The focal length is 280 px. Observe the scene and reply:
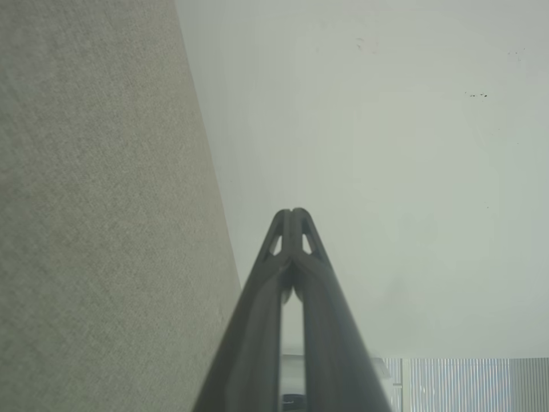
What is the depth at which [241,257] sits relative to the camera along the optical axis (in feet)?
2.820

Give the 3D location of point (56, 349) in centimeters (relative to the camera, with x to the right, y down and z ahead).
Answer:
(-11.8, 7.8, 16.0)

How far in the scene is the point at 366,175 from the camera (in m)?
0.651

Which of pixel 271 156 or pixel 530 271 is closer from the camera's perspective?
pixel 271 156

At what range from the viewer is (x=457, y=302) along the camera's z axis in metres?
0.852

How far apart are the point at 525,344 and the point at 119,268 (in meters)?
1.297

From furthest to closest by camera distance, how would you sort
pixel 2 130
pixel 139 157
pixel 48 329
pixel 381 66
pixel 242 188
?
1. pixel 242 188
2. pixel 381 66
3. pixel 139 157
4. pixel 48 329
5. pixel 2 130

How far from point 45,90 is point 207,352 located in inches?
12.39

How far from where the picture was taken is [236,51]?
52.1 centimetres

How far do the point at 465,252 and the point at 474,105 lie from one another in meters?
0.430

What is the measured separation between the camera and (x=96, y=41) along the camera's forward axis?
0.582 feet

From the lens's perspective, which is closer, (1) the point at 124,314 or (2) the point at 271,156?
(1) the point at 124,314

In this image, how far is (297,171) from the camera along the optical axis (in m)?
0.664

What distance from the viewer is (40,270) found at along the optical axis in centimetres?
15.0

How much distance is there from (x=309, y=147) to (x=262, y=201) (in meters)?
0.189

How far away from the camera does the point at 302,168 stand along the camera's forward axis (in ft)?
2.153

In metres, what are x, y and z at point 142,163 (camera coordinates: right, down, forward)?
(-0.101, -0.033, 0.226)

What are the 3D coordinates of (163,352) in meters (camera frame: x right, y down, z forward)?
(-0.098, 0.129, 0.259)

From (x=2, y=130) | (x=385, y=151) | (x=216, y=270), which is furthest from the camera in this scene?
(x=385, y=151)

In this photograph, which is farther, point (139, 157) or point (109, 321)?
point (139, 157)

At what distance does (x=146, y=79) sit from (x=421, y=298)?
943 millimetres

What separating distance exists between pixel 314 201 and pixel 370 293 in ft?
1.370

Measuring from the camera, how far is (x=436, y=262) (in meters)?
0.791
